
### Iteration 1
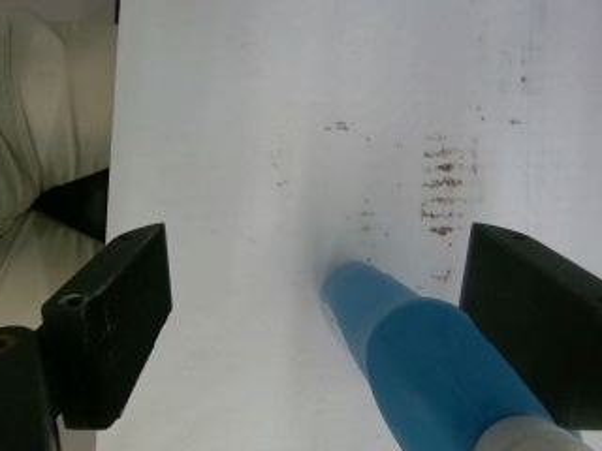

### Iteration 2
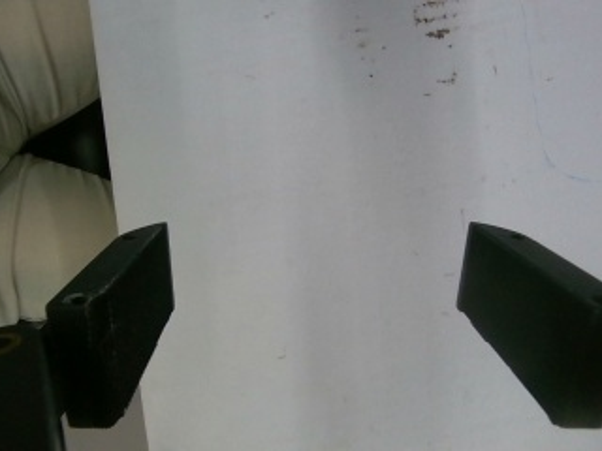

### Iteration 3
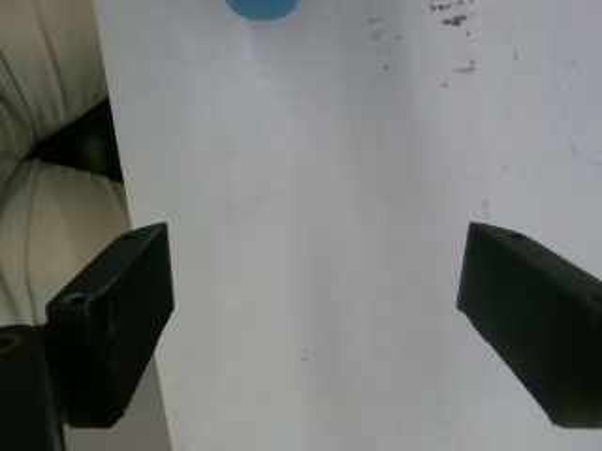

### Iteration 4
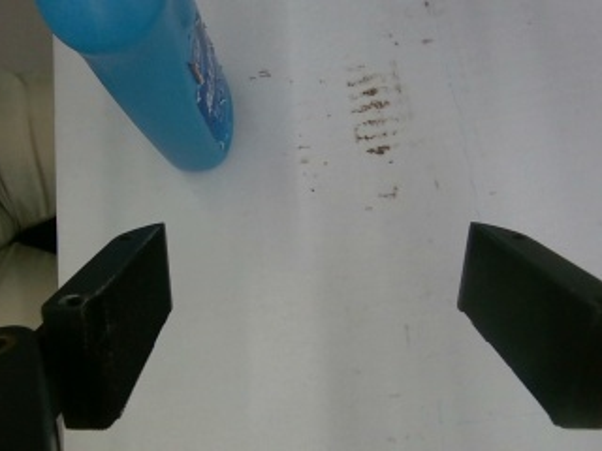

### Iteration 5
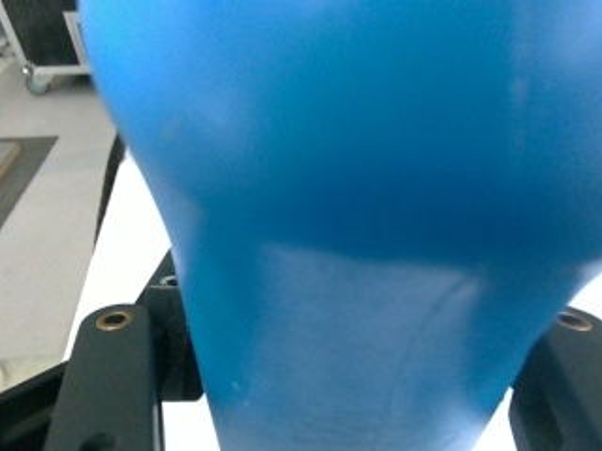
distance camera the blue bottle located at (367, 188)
Around 4 centimetres.
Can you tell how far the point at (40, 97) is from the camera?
About 179 centimetres from the camera.
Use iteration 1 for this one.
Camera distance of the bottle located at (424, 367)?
13 centimetres, roughly.
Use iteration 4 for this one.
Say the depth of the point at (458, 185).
30 centimetres.
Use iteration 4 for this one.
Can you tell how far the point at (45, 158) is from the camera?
I'd estimate 43 centimetres.
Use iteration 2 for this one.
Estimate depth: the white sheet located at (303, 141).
The camera is 28 centimetres from the white sheet located at (303, 141).
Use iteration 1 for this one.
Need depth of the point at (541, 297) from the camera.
Approximately 8 centimetres.
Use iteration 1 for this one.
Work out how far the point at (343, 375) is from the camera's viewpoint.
I'd estimate 29 centimetres.
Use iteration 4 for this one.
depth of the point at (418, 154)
About 30 centimetres from the camera.
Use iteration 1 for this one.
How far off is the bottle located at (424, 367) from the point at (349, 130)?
About 20 centimetres apart.
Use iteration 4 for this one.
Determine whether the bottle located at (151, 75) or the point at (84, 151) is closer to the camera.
The bottle located at (151, 75) is in front.
